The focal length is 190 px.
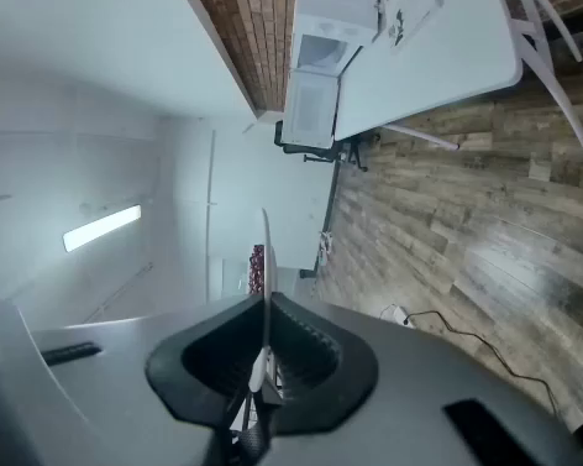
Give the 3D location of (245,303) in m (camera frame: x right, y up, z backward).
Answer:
(-0.023, -0.036, -0.092)

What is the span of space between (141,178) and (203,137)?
1211 mm

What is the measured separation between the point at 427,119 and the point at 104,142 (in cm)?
318.4

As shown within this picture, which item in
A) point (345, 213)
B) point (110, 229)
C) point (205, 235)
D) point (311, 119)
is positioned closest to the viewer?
point (311, 119)

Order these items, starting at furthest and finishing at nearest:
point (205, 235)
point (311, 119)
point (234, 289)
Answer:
point (234, 289) → point (205, 235) → point (311, 119)

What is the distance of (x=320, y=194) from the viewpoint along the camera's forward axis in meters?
2.975

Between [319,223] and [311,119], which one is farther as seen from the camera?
[319,223]

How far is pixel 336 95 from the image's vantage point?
0.737 metres

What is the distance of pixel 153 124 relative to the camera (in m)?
2.168

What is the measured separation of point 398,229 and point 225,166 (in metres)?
2.512

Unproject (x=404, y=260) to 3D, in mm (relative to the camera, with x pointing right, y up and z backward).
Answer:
(839, -218, -1310)

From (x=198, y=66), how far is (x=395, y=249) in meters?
1.974

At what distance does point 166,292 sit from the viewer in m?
3.547

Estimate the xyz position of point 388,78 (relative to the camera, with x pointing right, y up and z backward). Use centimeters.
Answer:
(24.6, 35.8, -33.4)

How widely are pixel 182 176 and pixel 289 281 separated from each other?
9.857 feet

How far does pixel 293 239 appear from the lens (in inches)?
127.30

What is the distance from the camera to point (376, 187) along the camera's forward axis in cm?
178.3

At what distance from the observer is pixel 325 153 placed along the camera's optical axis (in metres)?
2.097

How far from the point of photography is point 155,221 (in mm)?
2948

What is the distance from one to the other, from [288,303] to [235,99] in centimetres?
210.7

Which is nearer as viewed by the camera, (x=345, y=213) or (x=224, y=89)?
(x=224, y=89)

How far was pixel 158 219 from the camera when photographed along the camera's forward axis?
293.9cm

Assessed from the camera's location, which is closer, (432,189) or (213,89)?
(432,189)
